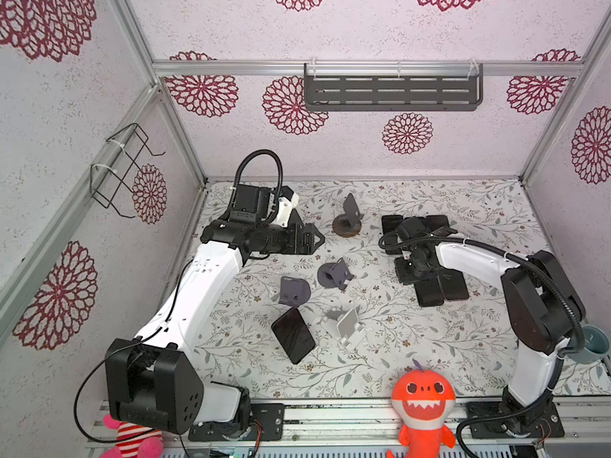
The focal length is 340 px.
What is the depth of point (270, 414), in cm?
75.9
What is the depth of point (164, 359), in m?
0.405
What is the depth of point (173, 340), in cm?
42.6
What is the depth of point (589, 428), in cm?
75.1
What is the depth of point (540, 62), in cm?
95.5
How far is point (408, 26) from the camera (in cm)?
88.3
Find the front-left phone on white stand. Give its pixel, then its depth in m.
(292, 334), 1.041 m
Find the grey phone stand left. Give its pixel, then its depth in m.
(295, 292), 0.906 m
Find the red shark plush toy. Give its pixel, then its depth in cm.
(424, 399), 70.7 cm
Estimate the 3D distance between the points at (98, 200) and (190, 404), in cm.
49.2
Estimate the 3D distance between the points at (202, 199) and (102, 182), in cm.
48.0
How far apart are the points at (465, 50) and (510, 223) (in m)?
0.553
